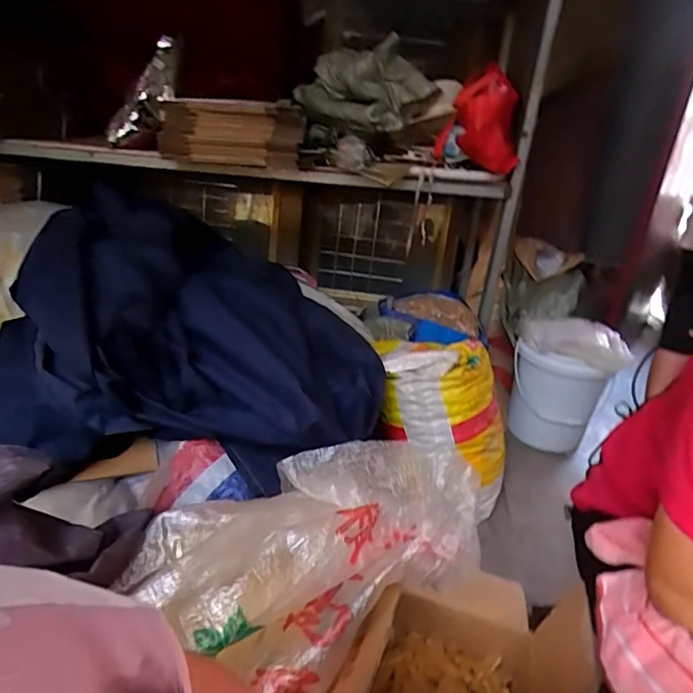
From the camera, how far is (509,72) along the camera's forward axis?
1730 mm

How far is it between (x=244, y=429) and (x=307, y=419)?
5.37 inches

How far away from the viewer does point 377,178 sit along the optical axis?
5.060ft

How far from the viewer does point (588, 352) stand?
1416mm

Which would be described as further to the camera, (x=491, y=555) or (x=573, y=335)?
(x=573, y=335)

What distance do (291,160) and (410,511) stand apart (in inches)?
43.36

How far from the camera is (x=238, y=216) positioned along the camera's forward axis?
2463mm

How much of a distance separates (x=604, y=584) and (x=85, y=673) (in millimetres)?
654

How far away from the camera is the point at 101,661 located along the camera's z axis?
20.0 centimetres

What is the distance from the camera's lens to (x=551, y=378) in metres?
1.466

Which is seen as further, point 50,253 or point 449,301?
point 449,301

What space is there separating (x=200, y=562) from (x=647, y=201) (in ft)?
4.935

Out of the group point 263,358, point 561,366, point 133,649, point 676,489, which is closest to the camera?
point 133,649

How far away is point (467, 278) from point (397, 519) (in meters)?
1.542

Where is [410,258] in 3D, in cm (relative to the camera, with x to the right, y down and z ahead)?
(30.1, -41.0, 238.3)

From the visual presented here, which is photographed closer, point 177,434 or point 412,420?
point 177,434

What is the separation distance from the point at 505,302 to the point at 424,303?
0.549 metres

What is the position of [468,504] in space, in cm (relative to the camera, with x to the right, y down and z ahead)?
(19.6, 25.3, 81.7)

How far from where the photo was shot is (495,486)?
4.239 ft

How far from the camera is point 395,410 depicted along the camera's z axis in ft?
4.027

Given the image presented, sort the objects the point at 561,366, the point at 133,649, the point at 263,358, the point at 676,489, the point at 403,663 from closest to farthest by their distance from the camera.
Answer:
the point at 133,649
the point at 676,489
the point at 403,663
the point at 263,358
the point at 561,366

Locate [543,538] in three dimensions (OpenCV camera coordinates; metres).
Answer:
(0.563, 0.548, 1.453)

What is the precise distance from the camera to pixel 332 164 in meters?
1.527
